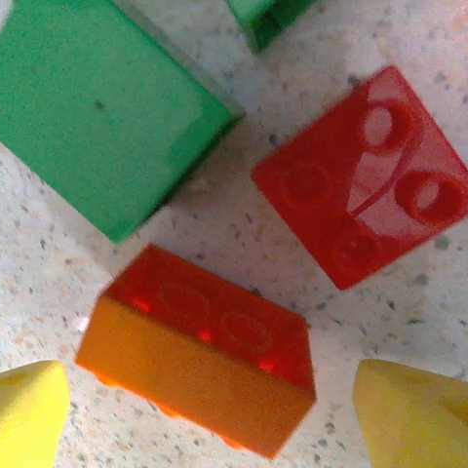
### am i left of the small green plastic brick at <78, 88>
Nope

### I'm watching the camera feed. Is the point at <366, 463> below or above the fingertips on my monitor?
Below

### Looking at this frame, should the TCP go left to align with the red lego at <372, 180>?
Nope

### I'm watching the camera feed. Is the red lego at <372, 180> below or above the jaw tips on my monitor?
Above

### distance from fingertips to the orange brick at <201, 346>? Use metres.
0.022 metres

